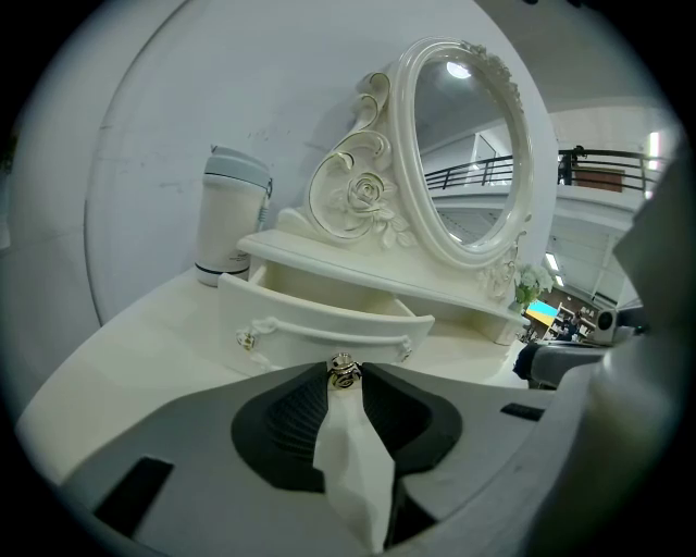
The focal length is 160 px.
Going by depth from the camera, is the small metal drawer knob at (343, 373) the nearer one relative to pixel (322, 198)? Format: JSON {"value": true}
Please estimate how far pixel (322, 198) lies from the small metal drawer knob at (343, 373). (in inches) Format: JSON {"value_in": 9.2}
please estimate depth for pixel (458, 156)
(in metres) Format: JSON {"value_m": 3.512}
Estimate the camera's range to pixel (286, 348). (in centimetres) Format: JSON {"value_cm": 10.8}
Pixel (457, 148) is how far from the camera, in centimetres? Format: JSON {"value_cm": 345.5}
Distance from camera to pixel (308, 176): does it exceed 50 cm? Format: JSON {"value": false}
